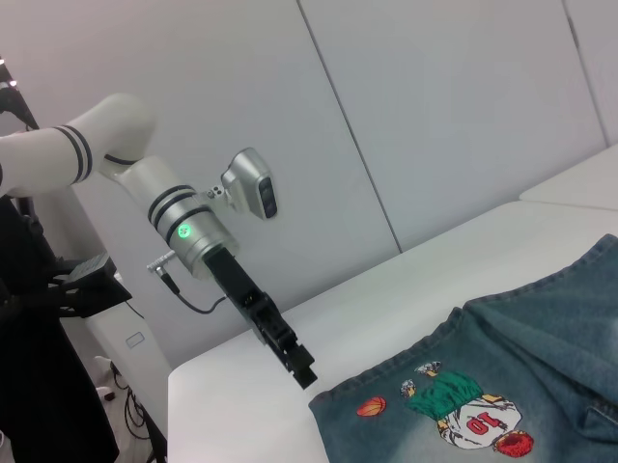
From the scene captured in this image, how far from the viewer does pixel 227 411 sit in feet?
2.150

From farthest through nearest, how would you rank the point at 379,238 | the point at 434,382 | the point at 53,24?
the point at 379,238 > the point at 53,24 > the point at 434,382

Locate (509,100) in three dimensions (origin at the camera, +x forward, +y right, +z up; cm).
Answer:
(92.9, 30.6, 20.9)

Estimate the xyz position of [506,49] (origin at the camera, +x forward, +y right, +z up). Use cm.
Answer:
(91.1, 29.5, 28.4)

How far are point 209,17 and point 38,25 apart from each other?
0.219 metres

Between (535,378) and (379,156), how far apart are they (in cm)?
50.5

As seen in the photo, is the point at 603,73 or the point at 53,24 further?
the point at 603,73

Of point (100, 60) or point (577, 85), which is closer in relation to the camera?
point (100, 60)

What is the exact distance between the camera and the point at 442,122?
35.87 inches

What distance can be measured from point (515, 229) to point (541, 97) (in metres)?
0.260

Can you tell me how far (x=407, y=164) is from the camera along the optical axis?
0.911m

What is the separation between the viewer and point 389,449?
1.527 ft

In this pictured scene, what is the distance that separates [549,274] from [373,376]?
22.1 cm

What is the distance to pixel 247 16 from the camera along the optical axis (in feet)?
2.678

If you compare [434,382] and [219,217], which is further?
[219,217]

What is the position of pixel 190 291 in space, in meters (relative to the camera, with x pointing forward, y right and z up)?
(0.877, -0.187, -0.088)

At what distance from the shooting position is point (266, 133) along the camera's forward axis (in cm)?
85.3

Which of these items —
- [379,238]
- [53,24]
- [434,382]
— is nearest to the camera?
[434,382]

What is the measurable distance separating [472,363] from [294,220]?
16.64 inches

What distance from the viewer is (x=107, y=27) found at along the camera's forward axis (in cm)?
78.2

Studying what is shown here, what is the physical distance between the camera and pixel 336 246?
2.987 feet

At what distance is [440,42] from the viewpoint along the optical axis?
88.6cm

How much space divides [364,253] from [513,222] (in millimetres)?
226
